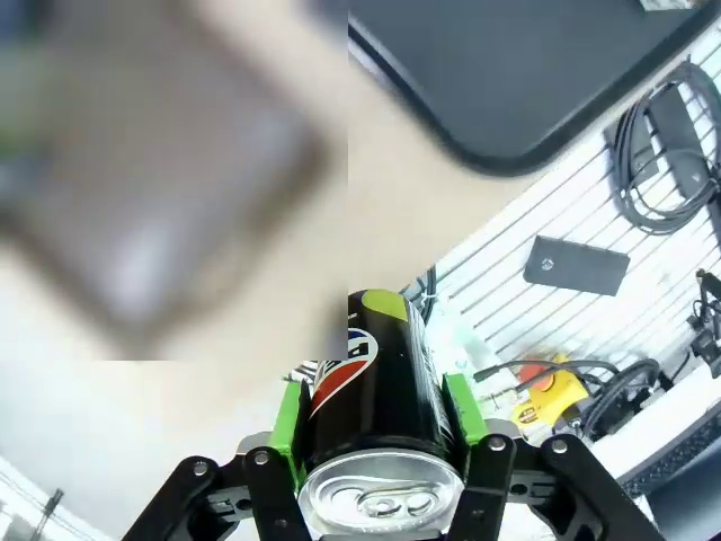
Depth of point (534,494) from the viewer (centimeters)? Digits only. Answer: 9.1
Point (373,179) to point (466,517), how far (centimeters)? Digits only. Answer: 25.2
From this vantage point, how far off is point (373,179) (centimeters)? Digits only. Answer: 28.9
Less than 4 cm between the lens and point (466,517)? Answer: nope
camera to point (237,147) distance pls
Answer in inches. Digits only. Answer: 10.7
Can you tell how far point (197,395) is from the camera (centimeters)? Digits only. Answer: 39.9
